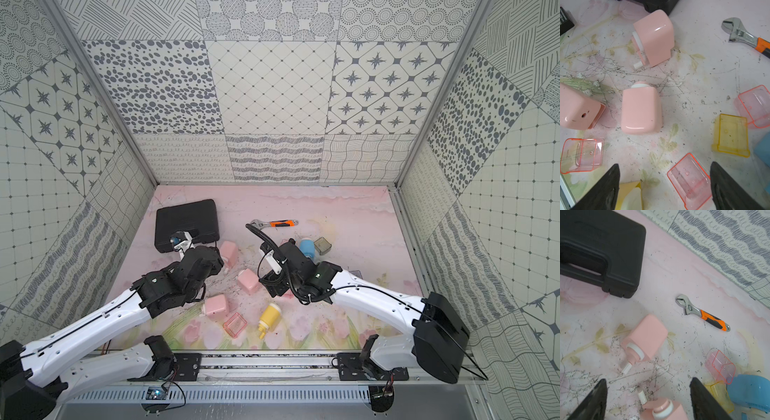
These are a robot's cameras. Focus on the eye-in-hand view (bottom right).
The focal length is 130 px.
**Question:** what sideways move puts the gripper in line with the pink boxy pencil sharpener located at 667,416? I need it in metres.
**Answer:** About 0.027 m right.

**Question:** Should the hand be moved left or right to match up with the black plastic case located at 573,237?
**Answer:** Should be left.

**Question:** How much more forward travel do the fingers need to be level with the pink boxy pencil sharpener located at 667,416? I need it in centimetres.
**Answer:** About 4.5 cm.

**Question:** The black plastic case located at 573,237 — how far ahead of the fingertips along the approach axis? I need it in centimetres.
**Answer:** Roughly 21.8 cm ahead of the tips.

